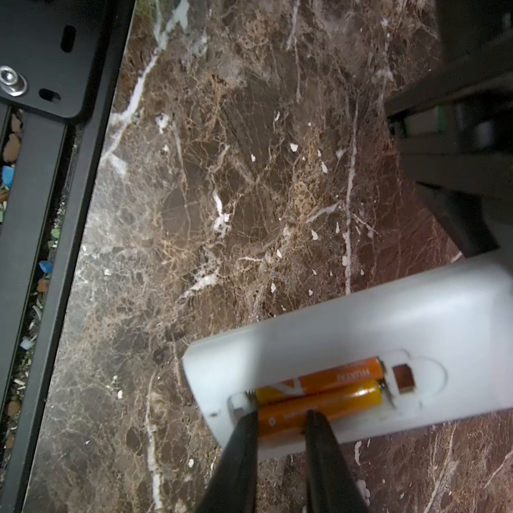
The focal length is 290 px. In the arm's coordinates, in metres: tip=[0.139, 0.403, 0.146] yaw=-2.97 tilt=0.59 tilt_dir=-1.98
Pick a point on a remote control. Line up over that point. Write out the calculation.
Remote control: at (405, 319)
Where the gripper would land: (276, 430)
Offset right in the picture: about 0.031 m
Offset up in the picture: about 0.035 m
Picture right, in the arm's axes = (cos(yaw), sin(yaw)) = (cos(-2.97), sin(-2.97)) = (-0.985, -0.171)
Picture up, in the arm's axes = (-sin(yaw), cos(yaw)) = (0.171, -0.985)
Move = offset right * picture right + offset up * picture up = 0.031 * (-0.985, -0.171) + 0.035 * (0.171, -0.985) = (-0.025, -0.040) m
New position = tip + move = (0.139, 0.403) + (-0.025, -0.040) = (0.114, 0.363) m
Length of the move = sqrt((-0.025)^2 + (-0.040)^2) = 0.047 m
Lined up already (within 0.02 m)? 0.047 >= 0.02, so no
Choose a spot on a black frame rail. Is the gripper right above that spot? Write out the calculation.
Black frame rail: at (6, 221)
Where the gripper would land: (276, 430)
Offset right in the picture: about -0.127 m
Offset up in the picture: about 0.077 m
Picture right, in the arm's axes = (cos(yaw), sin(yaw)) = (cos(-2.97), sin(-2.97)) = (-0.985, -0.171)
Picture up, in the arm's axes = (-sin(yaw), cos(yaw)) = (0.171, -0.985)
Move = offset right * picture right + offset up * picture up = -0.127 * (-0.985, -0.171) + 0.077 * (0.171, -0.985) = (0.138, -0.054) m
New position = tip + move = (0.139, 0.403) + (0.138, -0.054) = (0.277, 0.349) m
Length of the move = sqrt(0.138^2 + (-0.054)^2) = 0.148 m
Lined up (within 0.02 m)? 0.148 >= 0.02, so no
